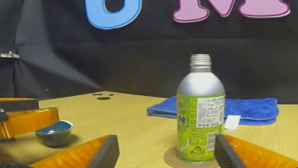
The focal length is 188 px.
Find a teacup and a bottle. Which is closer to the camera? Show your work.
Teacup: pixel (54, 134), depth ≈ 27.0 cm
Bottle: pixel (199, 117), depth ≈ 22.6 cm
Comparison: 22.6 < 27.0
Answer: bottle
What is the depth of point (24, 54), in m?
0.624
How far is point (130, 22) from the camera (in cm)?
66.1
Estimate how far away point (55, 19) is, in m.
0.658
